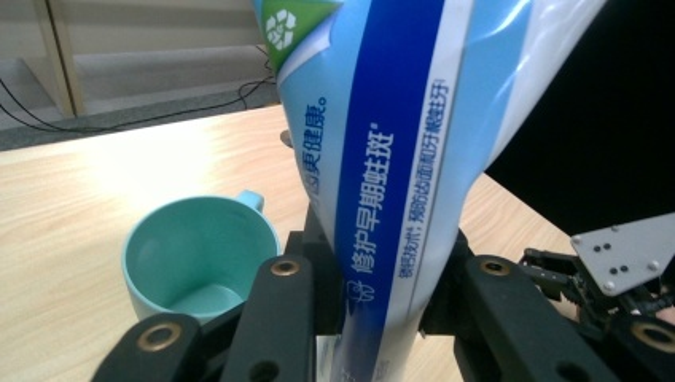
Operator: Can you tell how far the spot at <387, 237> is from the camera? A rough figure will do.
Robot: About 0.07 meters
Operator: Range to the spot at <126, 75>? A rough figure will do.
Robot: About 1.62 meters
Operator: Does the tube seen at <398, 159> appear deeper in the image than the spot at <567, 272>?
Robot: No
Operator: I'm wondering how far the spot at <126, 75> is from the tube seen at <398, 159>. A rough figure will do.
Robot: About 1.93 meters
Operator: In this picture, how far from the camera is the spot at <362, 147>? A rough figure will do.
Robot: About 0.06 meters
Operator: So which is further, the spot at <279, 307> or the spot at <74, 344>?
Robot: The spot at <74, 344>
Operator: Give me the depth of the spot at <238, 266>. A rough figure will do.
Robot: About 0.26 meters
